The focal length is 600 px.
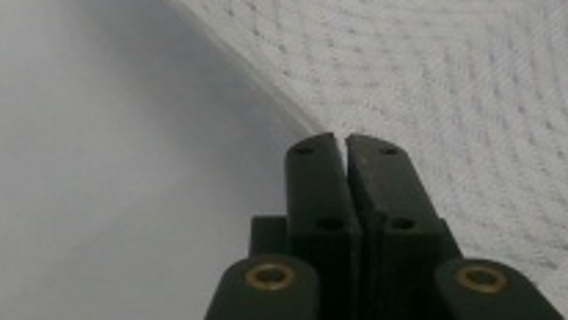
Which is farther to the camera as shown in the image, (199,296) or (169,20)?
(169,20)

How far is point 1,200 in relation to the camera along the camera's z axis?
0.412 feet

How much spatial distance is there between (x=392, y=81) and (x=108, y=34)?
7.0 cm

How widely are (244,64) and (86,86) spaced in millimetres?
37

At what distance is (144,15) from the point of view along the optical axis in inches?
5.95

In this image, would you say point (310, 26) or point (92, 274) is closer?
point (92, 274)

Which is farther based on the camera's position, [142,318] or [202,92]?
[202,92]

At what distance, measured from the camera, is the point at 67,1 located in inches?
6.04

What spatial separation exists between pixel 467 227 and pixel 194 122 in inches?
2.57

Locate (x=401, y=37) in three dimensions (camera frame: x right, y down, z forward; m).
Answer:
(0.029, -0.030, 0.149)

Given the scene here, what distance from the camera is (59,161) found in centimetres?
13.1

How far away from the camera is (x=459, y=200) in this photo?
5.07 inches

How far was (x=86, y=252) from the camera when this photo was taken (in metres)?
0.12

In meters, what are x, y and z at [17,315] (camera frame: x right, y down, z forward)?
(-0.051, 0.030, 0.114)

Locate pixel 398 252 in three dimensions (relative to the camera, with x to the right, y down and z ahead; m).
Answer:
(0.016, 0.013, 0.080)

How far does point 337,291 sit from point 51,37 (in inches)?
4.04

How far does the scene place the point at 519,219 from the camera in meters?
0.13

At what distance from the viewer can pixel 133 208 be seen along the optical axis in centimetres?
12.8

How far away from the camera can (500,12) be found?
0.16 meters

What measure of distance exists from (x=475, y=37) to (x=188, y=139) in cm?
7.7
